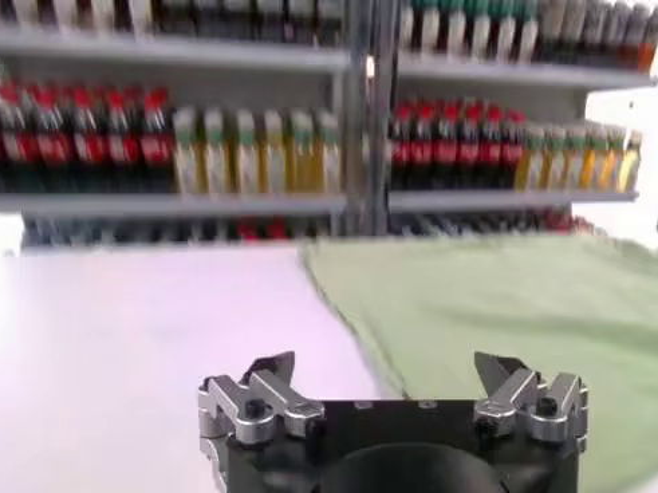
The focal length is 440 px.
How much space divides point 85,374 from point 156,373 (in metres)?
0.047

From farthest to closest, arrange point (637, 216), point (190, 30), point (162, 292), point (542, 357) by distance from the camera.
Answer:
point (637, 216) > point (190, 30) > point (162, 292) > point (542, 357)

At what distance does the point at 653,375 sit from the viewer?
334 millimetres

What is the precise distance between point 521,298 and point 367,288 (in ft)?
0.516

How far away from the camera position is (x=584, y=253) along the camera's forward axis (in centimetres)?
53.6

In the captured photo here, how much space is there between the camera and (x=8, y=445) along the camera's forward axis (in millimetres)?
259

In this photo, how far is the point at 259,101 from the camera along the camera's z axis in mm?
1080

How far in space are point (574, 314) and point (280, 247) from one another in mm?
316

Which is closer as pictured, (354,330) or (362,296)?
(354,330)

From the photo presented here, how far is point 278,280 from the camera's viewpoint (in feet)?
1.453

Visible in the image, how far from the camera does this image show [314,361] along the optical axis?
33.7cm

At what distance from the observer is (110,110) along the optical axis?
861 millimetres

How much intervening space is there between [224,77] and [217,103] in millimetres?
64

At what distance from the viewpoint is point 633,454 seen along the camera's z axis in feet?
0.864

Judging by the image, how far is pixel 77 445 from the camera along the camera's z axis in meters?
0.261

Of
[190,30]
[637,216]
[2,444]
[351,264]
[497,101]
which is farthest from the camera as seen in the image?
[637,216]

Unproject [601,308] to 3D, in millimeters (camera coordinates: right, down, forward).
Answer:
(273, 63, 423)

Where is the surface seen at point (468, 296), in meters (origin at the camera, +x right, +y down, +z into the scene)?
(0.140, 0.050, 0.433)

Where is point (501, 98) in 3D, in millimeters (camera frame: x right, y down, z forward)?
(486, -415, 1214)

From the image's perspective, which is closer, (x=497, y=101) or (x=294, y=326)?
(x=294, y=326)

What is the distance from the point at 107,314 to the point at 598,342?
1.387ft

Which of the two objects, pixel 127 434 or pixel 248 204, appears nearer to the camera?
pixel 127 434

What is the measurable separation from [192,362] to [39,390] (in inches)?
3.72
